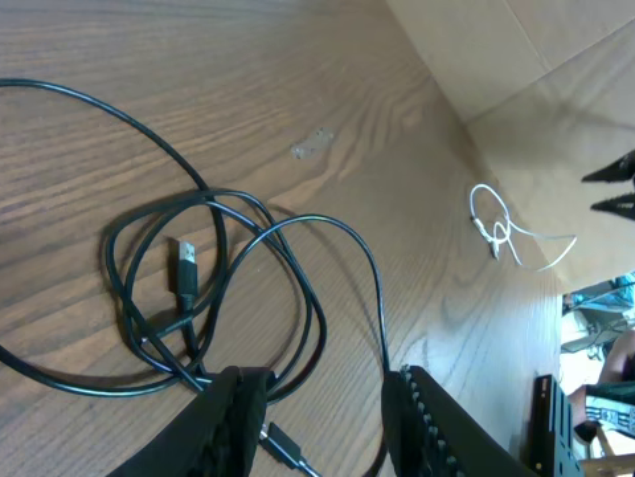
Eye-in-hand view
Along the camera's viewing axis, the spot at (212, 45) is 38.2 centimeters out.
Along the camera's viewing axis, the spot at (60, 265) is 22.1 centimeters out.
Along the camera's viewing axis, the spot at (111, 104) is 28.3 centimeters out.
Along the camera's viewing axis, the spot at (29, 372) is 19.2 centimeters out.
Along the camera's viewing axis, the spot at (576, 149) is 76.0 centimeters out.
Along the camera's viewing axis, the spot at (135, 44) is 31.8 centimeters out.
